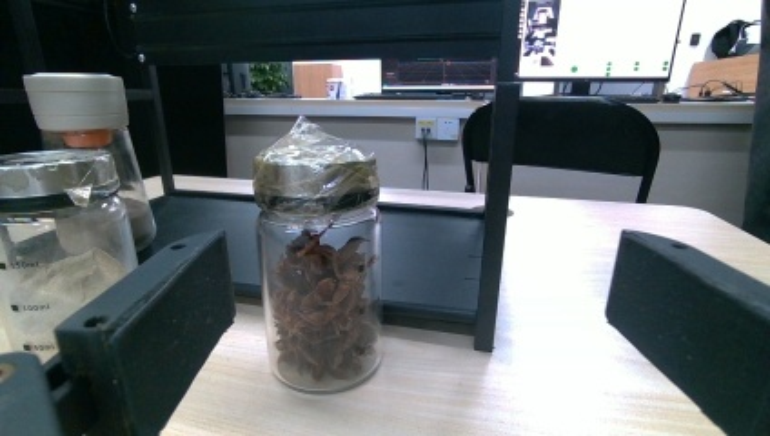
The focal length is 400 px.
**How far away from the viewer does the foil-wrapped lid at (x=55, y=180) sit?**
20.5 cm.

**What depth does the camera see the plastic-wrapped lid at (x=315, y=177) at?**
18.4 cm.

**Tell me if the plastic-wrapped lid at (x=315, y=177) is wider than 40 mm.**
Yes.

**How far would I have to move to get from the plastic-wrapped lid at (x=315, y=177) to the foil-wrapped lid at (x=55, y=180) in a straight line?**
14.1 cm.

